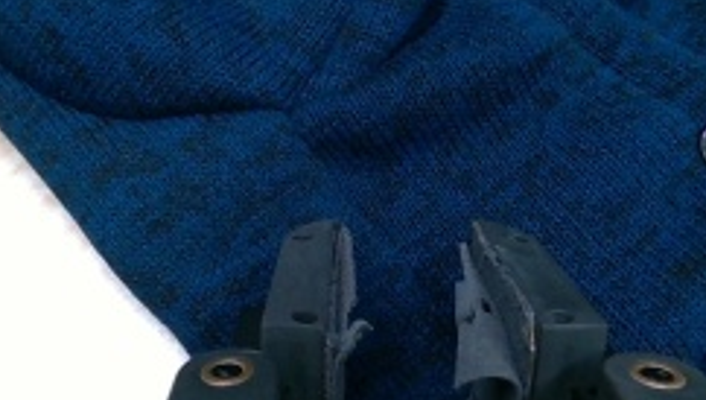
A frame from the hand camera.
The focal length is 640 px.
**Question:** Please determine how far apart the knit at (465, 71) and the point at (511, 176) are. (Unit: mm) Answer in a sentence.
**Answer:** The distance of the knit at (465, 71) from the point at (511, 176) is about 24 mm.

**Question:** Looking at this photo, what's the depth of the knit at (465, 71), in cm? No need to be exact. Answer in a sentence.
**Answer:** The range from the camera to the knit at (465, 71) is 12 cm.

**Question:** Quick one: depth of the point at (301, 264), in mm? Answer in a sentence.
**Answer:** The estimated depth of the point at (301, 264) from the camera is 87 mm.

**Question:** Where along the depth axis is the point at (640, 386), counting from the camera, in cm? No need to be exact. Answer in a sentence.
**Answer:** The camera sees the point at (640, 386) at a depth of 6 cm.

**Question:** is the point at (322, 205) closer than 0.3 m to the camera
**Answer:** Yes.

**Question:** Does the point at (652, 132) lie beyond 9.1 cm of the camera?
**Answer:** Yes.

